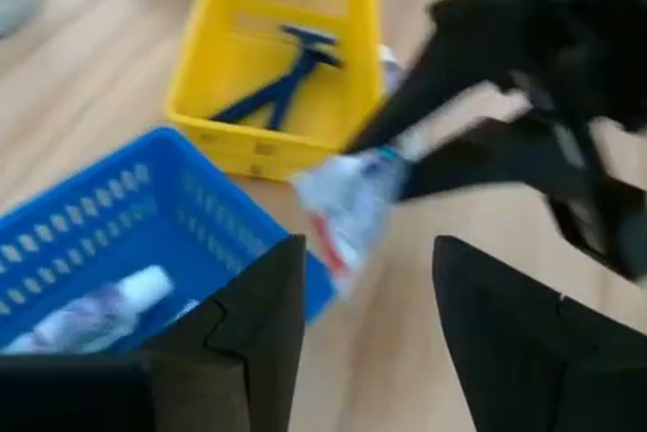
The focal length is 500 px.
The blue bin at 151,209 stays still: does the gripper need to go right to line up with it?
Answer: no
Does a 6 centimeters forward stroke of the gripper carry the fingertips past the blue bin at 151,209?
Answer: no
